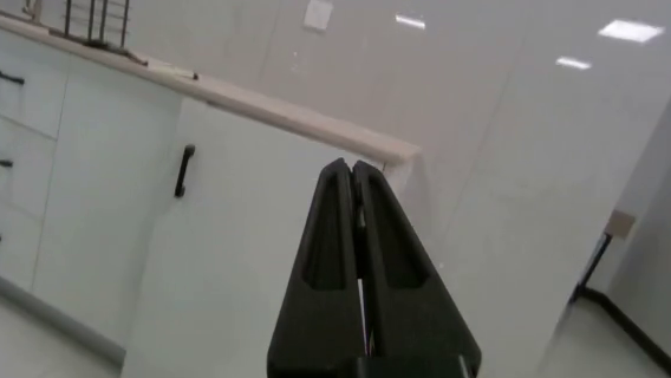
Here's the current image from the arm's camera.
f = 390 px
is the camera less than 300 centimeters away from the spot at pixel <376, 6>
Yep.

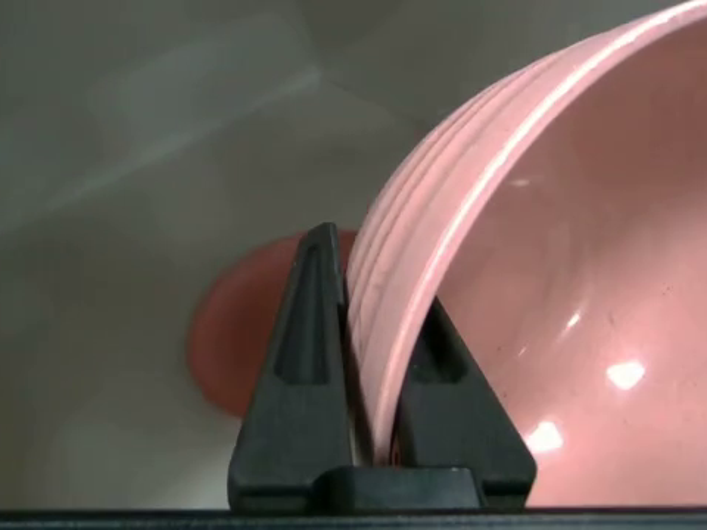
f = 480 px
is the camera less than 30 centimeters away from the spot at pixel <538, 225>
Yep.

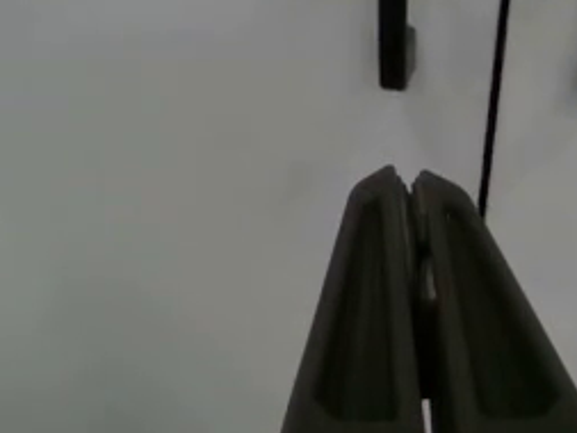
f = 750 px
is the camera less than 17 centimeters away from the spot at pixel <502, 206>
Nope.

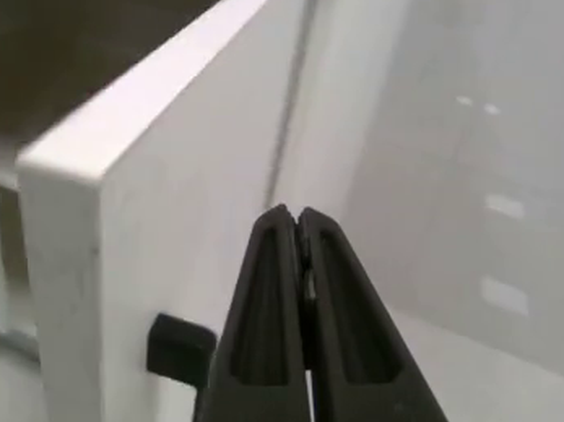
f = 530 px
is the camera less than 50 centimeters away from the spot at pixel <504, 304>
Nope.

